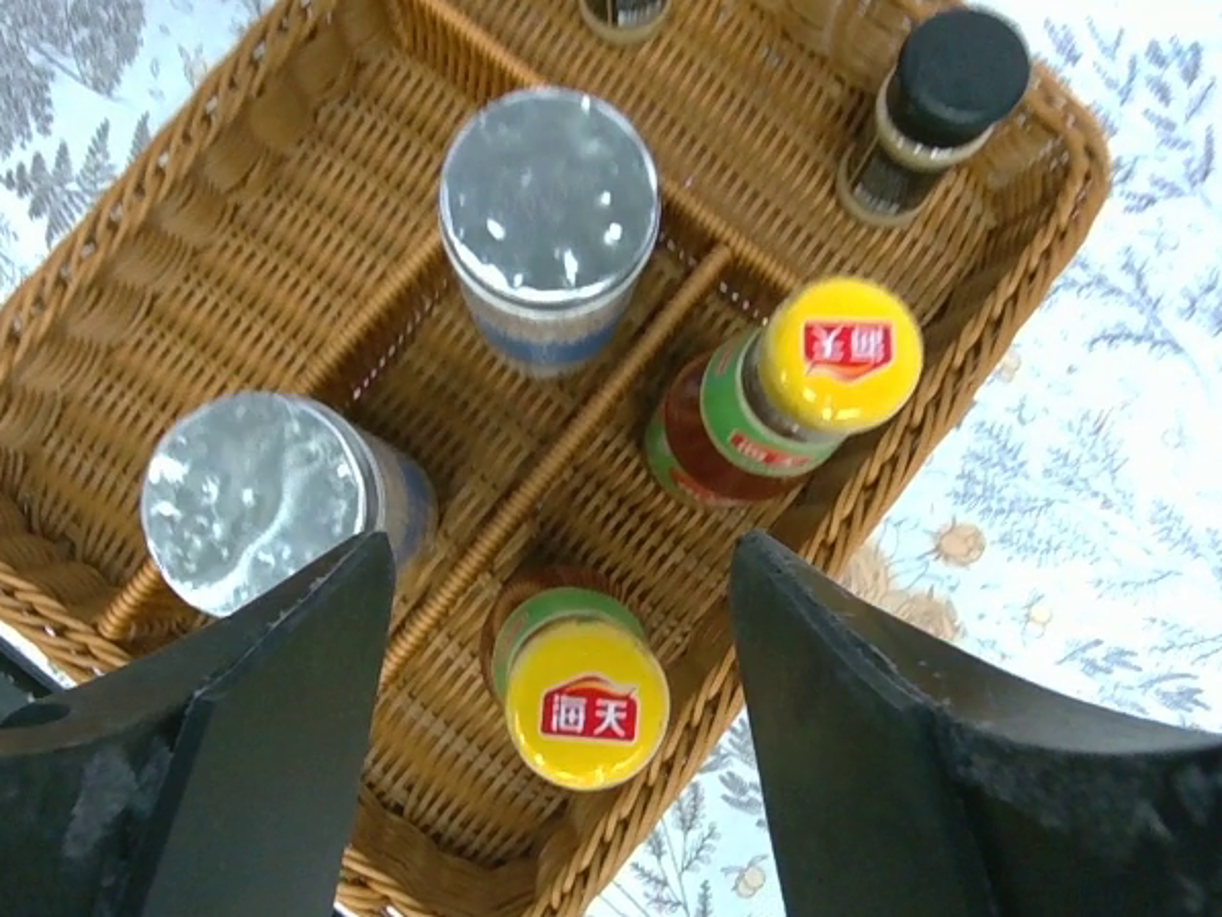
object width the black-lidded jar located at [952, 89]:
1.5 in
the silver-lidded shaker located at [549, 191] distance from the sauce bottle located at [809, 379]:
3.4 in
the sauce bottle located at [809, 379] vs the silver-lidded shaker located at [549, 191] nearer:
the sauce bottle
